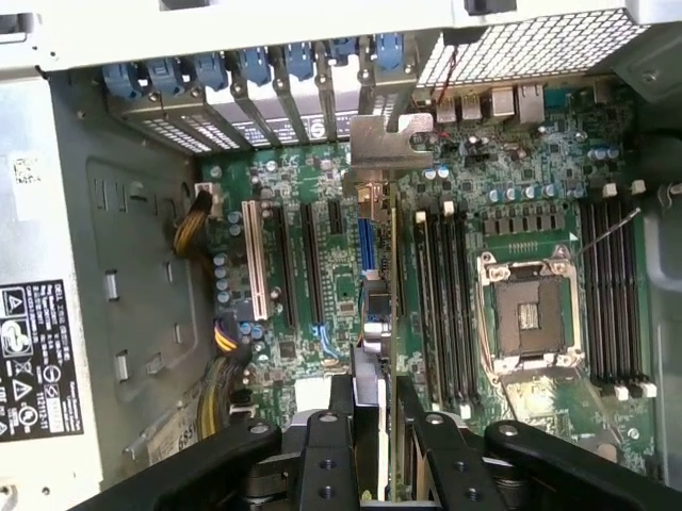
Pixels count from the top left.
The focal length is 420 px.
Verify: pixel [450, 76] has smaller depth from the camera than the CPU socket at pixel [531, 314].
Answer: yes
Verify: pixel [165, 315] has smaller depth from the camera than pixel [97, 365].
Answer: no
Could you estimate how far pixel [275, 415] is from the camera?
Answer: 12.6 inches
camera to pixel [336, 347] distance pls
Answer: 12.4 inches
